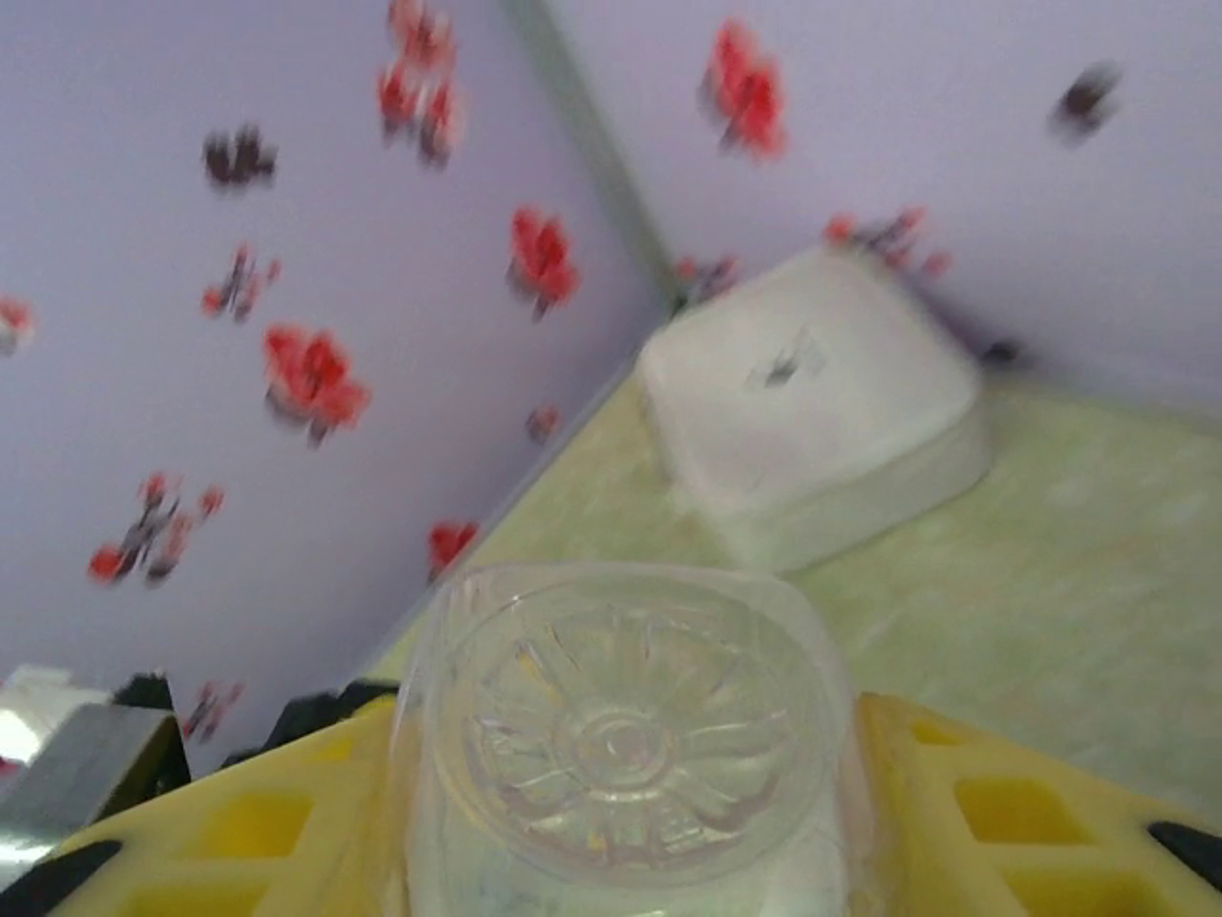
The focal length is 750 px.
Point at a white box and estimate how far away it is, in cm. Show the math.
Location: (816, 409)
Endpoints: (673, 478), (949, 340)
Apparent size = √((949 - 673)² + (478 - 340)²) = 309 px
Real size ≈ 23.4 cm
Depth = focal length · real size / apparent size = 750 · 23.4 / 309 = 56.8 cm
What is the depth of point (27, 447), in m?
0.563
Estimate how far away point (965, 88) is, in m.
0.498
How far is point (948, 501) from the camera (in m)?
0.572
